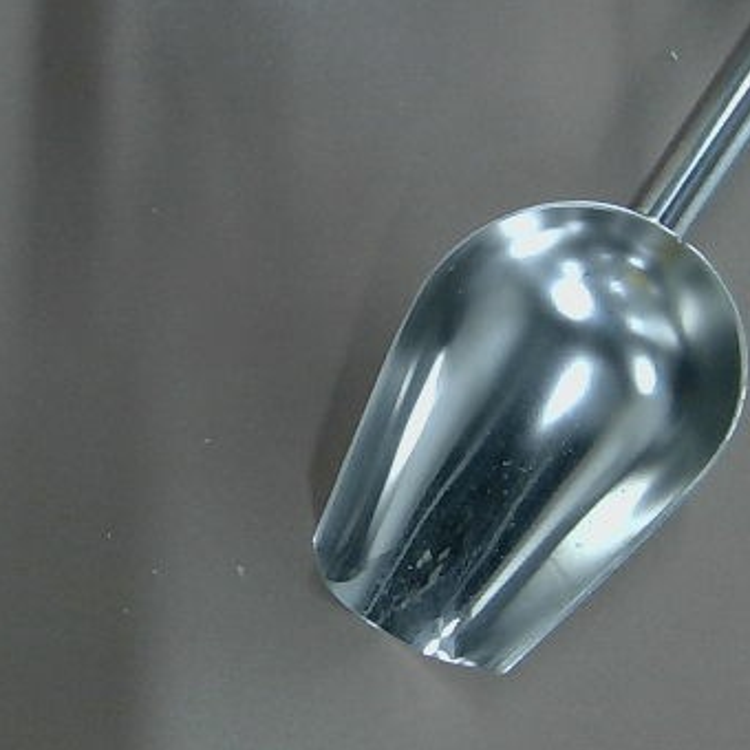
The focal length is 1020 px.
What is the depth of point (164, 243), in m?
0.338
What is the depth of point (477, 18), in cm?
34.6
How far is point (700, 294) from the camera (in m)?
0.292
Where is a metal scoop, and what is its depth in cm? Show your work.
Pixel: (559, 393)
Endpoints: (513, 217), (744, 390)
Size in the image = sqrt((744 - 513)**2 + (390 - 217)**2) = 289 px
Physical size ~ 8.1 cm
Depth = focal length * physical size / size in the image = 1020 * 8.1 / 289 = 28.6 cm
